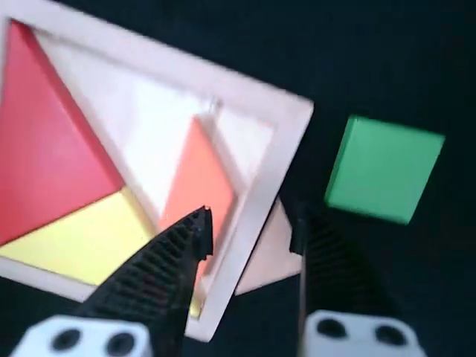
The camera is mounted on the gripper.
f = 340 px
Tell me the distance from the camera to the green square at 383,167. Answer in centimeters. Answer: It's roughly 13.5 centimetres from the lens.
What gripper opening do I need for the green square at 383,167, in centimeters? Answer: About 3.7 centimetres across.
